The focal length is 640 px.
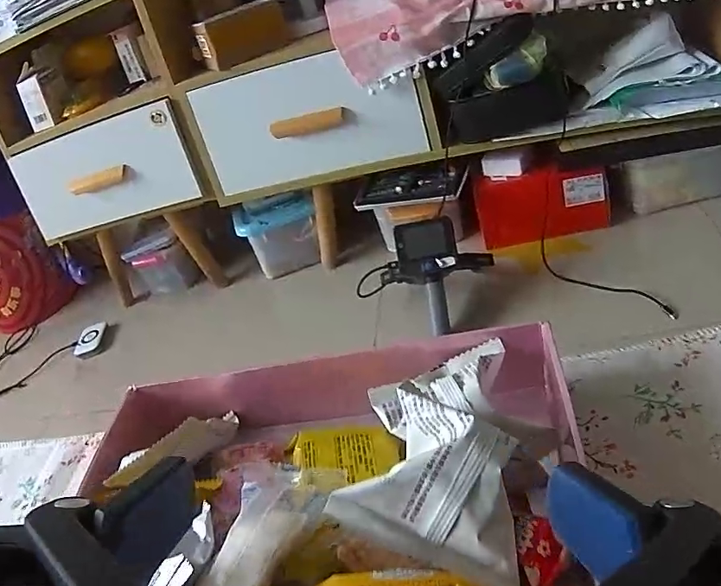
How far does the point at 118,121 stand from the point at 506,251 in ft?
2.283

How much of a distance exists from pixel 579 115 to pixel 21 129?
100.3 centimetres

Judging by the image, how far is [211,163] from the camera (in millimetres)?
1051

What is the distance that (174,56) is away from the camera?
989mm

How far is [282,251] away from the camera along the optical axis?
1.188m

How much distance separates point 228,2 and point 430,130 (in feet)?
1.389

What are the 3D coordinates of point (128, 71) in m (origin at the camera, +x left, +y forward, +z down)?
(0.438, 1.108, -0.420)

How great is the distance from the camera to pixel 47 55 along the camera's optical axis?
105.9 centimetres

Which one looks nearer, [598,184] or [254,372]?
[254,372]

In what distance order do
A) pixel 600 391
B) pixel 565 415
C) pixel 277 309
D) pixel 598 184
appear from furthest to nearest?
pixel 277 309
pixel 598 184
pixel 600 391
pixel 565 415

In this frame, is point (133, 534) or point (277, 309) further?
point (277, 309)

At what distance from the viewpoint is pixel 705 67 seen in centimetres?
87.5

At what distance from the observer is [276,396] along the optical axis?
14.27 inches

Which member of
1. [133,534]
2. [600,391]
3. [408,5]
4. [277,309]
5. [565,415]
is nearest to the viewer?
[133,534]

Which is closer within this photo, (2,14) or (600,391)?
(600,391)

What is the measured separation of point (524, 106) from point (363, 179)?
0.319 m

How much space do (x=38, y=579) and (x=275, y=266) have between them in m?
1.132

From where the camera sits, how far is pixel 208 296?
1217 millimetres

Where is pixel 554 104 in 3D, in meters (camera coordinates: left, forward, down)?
(-0.299, 0.935, -0.294)

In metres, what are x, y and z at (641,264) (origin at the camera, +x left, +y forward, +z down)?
(-0.443, 0.949, -0.048)

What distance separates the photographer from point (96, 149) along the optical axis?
1.043 meters

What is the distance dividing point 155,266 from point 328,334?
1.393 feet

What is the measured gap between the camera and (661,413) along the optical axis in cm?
30.7
